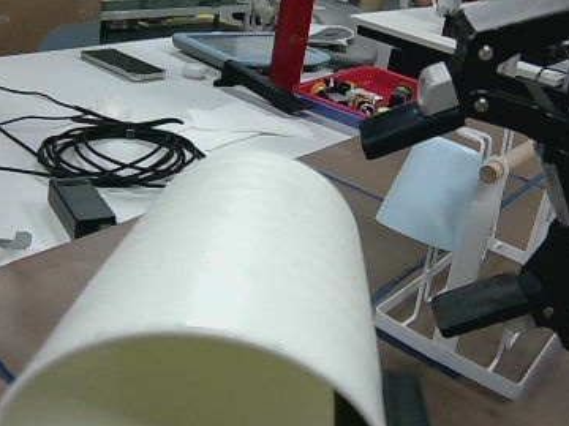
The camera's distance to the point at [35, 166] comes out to 0.963 m.
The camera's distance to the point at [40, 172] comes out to 0.951 m.
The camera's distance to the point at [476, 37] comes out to 0.223 m.
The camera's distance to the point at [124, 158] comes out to 1.016 m.
